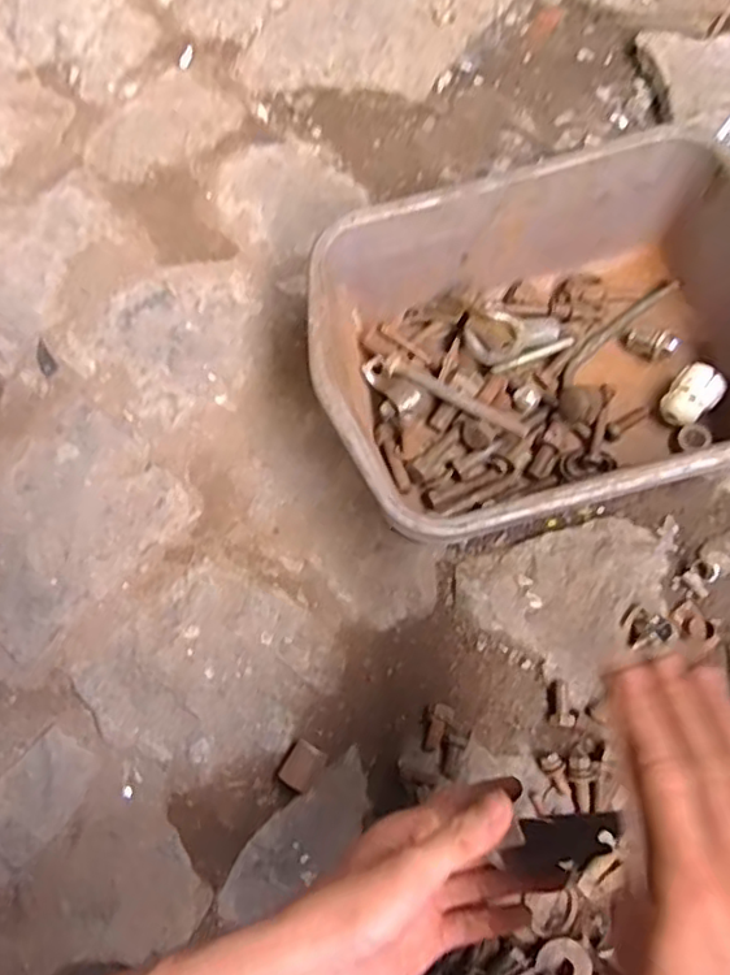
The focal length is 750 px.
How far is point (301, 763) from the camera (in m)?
0.529
